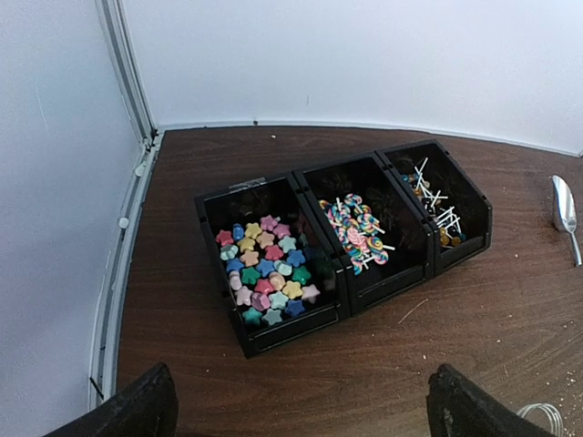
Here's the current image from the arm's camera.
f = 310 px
Give me the depth of point (x=301, y=309).
~0.337 m.
what is distance between point (x=89, y=381) and point (x=301, y=309)
~0.307 m.
Need the farther of point (x=89, y=381) and point (x=482, y=128) from the camera.
Point (x=482, y=128).
Relative to point (x=66, y=257), how far back does point (x=154, y=123) sit?
~0.231 m.
Estimate depth: point (x=89, y=370).
~0.318 m.
